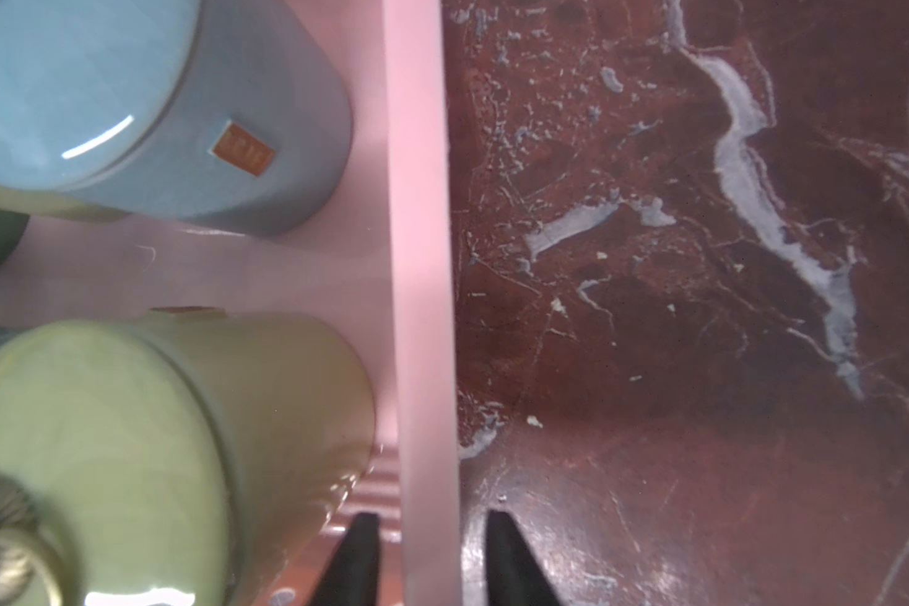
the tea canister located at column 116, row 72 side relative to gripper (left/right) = Left.
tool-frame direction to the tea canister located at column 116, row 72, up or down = Up.
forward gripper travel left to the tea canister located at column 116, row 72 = 0.030 m.
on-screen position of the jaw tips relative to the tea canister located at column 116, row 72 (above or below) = Below.
